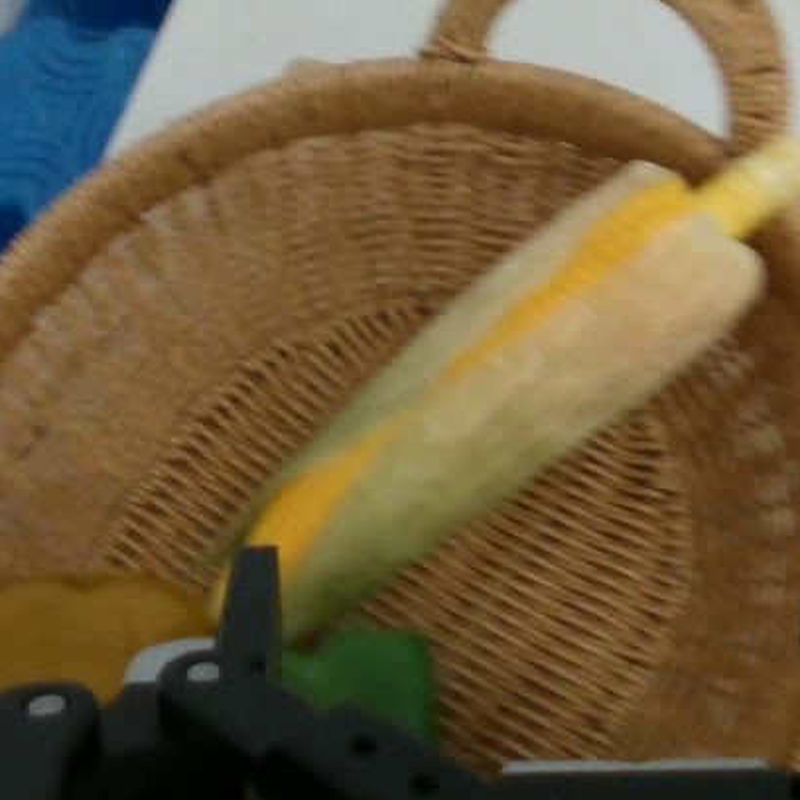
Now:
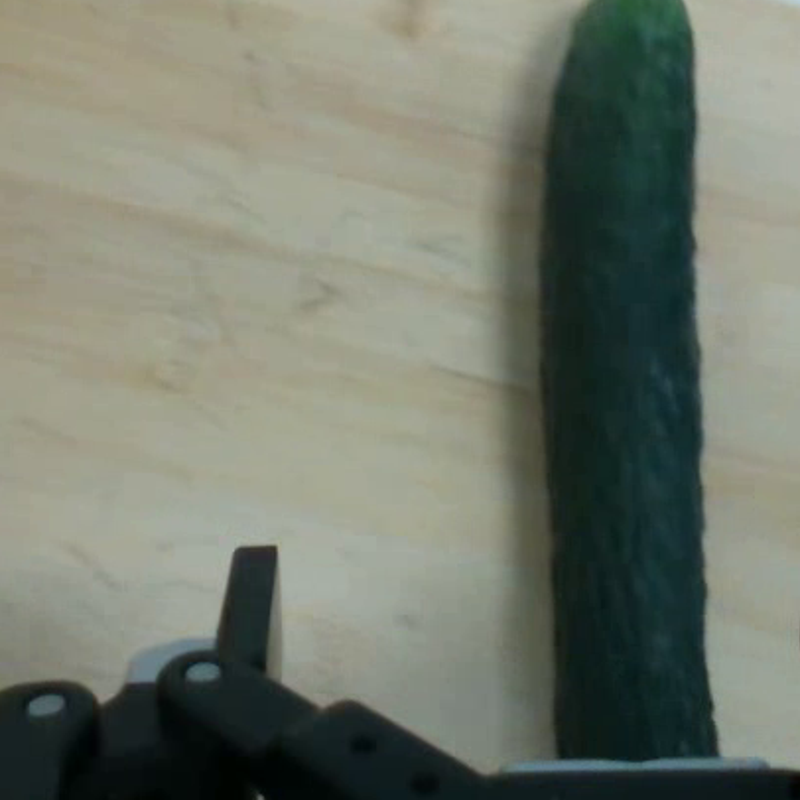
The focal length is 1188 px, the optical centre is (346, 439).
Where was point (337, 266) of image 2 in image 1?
out of view
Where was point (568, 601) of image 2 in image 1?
out of view
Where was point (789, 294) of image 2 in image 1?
out of view
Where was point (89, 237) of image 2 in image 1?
out of view
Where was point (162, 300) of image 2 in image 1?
out of view
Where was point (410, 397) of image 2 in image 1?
out of view
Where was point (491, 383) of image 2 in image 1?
out of view
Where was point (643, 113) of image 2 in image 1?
out of view
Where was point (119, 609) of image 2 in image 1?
out of view
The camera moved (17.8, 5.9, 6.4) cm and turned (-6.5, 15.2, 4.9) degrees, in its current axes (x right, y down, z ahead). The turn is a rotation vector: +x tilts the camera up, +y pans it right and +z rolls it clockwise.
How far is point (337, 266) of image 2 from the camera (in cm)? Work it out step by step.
Same point in image 1: out of view, so can't triangulate
Depth ≈ 31.8 cm
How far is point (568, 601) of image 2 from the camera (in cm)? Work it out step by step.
Same point in image 1: out of view, so can't triangulate
Depth ≈ 27.3 cm
